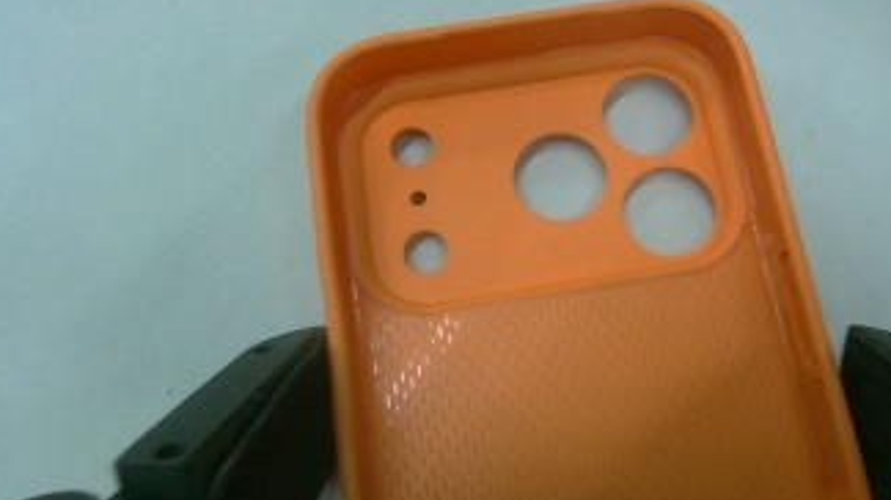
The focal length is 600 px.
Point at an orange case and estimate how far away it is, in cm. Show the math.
Location: (609, 495)
Edges: (337, 373), (818, 318)
Apparent span = sqrt((818 - 337)^2 + (373 - 318)^2) = 484 px
Physical span: about 6.9 cm
Depth = focal length * physical span / apparent span = 600 * 6.9 / 484 = 8.6 cm
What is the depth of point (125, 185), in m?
0.11
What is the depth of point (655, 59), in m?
0.11
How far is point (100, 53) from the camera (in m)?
0.12
